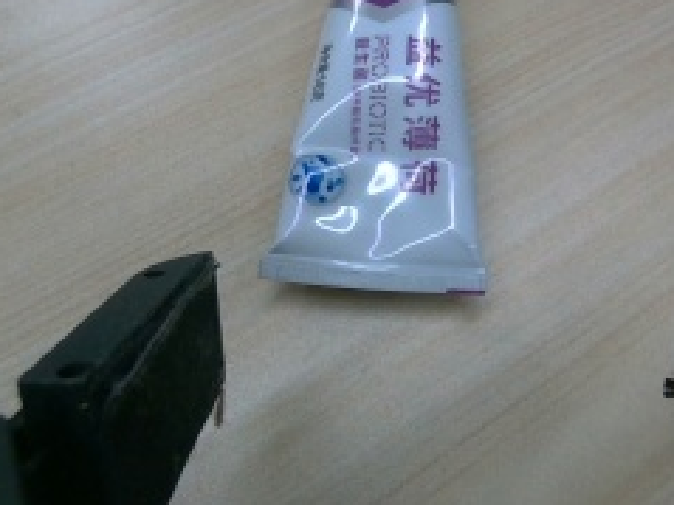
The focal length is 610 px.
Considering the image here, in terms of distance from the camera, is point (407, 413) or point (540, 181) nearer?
point (407, 413)

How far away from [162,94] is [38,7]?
0.052 m

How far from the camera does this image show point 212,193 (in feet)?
0.493

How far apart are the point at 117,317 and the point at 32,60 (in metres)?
0.125

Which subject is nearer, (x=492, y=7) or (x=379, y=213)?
(x=379, y=213)

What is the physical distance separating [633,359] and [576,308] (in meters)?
0.016

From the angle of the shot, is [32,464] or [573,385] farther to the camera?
[573,385]

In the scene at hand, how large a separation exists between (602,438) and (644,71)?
0.099m

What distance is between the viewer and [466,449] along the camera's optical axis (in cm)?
11.9

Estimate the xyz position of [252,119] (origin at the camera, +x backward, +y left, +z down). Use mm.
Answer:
(-159, 21, -34)

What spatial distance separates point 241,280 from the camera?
140 millimetres

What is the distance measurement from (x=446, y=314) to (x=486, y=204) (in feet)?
0.097

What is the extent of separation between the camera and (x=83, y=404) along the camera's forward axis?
6.6cm

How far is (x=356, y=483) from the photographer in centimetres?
11.8

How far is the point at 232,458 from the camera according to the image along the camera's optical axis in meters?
0.123

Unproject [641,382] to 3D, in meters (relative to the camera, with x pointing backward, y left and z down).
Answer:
(-0.121, -0.063, 0.027)

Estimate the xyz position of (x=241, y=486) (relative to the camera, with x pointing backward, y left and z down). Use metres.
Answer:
(-0.120, 0.018, 0.045)

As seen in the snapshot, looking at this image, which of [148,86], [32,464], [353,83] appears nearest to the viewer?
[32,464]

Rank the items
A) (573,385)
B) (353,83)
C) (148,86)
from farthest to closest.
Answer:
(148,86), (353,83), (573,385)

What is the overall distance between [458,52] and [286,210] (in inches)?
2.23

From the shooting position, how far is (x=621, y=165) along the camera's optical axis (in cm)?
14.4

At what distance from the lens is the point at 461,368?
126mm

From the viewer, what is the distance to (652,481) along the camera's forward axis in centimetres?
11.3
